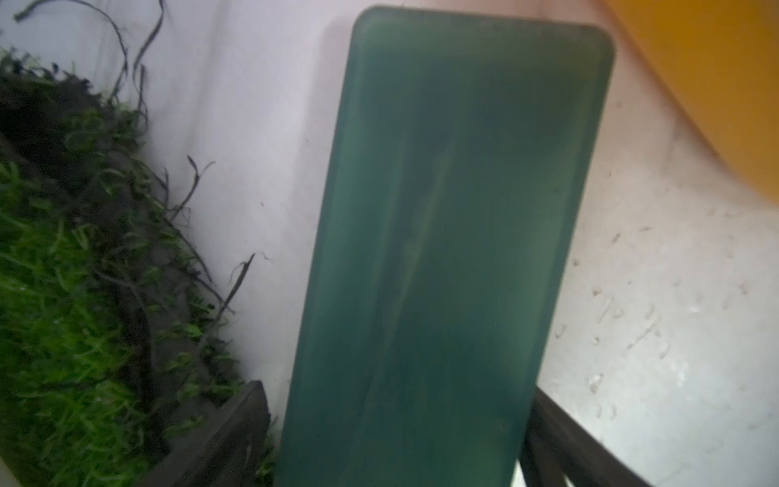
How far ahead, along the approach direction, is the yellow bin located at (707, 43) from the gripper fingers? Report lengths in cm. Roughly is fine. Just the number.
3

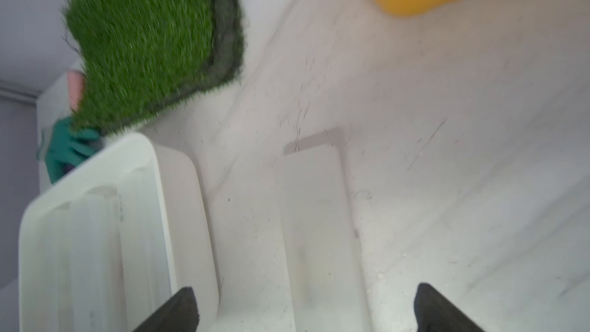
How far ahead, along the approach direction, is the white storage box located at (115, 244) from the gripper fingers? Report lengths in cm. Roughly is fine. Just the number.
19

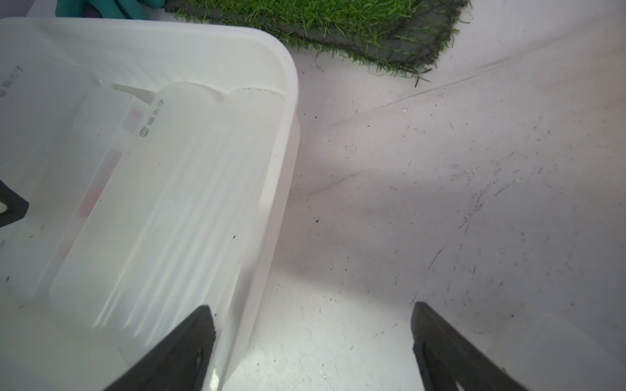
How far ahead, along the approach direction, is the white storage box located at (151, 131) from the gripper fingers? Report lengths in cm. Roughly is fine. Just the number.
14

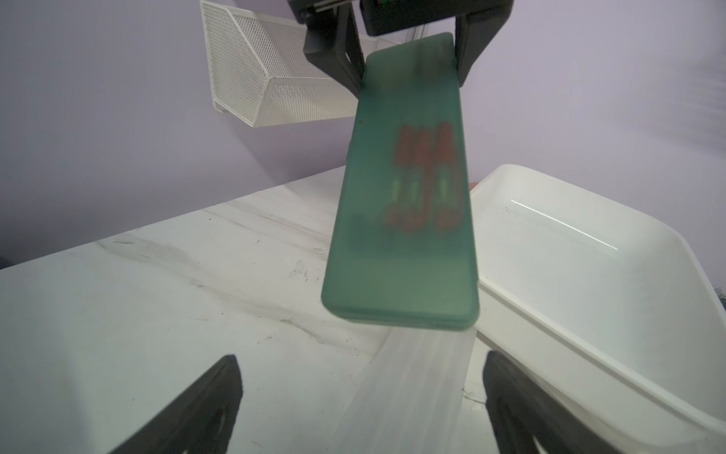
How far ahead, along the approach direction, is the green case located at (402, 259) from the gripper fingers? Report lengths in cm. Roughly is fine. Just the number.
4

